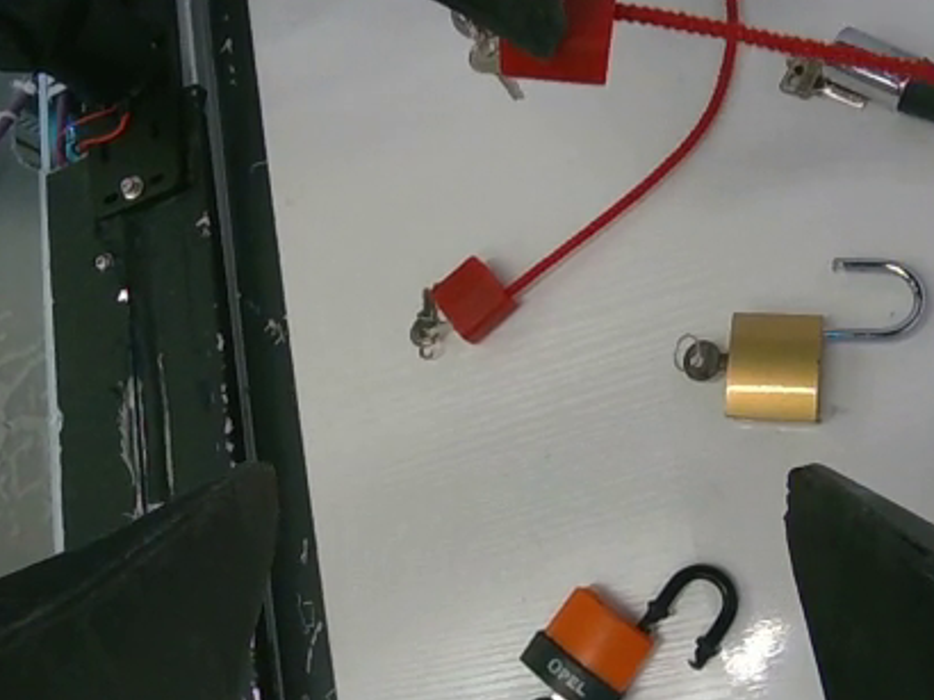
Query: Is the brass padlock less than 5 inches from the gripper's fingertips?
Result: nope
